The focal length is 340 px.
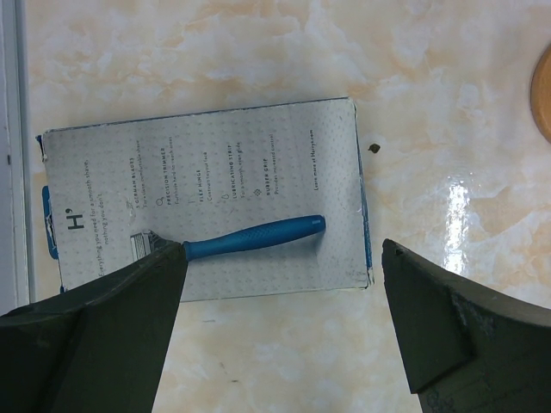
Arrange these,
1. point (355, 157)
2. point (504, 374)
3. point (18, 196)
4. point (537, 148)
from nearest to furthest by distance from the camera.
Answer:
1. point (504, 374)
2. point (355, 157)
3. point (537, 148)
4. point (18, 196)

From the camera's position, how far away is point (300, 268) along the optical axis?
0.201m

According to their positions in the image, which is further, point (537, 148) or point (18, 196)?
point (18, 196)

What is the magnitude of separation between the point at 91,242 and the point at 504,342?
212 millimetres

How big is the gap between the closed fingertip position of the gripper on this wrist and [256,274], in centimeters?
5.9

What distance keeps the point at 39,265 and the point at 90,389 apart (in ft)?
0.726

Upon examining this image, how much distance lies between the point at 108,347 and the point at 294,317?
0.166 meters

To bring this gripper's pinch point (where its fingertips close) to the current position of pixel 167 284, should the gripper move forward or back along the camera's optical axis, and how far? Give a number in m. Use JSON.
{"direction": "back", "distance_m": 0.022}

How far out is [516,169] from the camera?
0.222 metres

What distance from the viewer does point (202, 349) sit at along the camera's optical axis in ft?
0.793

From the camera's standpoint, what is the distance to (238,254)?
0.201 m

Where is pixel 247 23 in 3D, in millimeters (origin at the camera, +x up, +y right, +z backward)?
(122, -22, -222)

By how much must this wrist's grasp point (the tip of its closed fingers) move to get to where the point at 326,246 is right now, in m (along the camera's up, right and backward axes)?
(-0.004, 0.027, -0.049)

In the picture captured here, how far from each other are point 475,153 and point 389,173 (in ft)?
0.192

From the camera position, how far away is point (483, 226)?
0.226 metres

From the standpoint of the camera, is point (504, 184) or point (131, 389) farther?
point (504, 184)

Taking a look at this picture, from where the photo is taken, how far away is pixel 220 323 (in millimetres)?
239

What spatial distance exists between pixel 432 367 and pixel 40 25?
0.300 meters

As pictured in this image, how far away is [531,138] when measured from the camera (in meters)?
0.220

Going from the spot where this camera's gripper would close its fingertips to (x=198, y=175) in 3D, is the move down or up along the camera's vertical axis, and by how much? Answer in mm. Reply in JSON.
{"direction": "up", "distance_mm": 38}

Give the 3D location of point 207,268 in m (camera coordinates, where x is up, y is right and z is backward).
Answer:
(-0.037, -0.043, -0.203)

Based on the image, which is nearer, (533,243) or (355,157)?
(355,157)

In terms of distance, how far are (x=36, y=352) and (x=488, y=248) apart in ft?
0.820

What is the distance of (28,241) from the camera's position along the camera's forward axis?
0.850ft

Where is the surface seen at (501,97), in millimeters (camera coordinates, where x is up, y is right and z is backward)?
(72, 146, -219)

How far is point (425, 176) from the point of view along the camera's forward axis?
225mm

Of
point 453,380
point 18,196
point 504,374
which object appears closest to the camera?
point 504,374
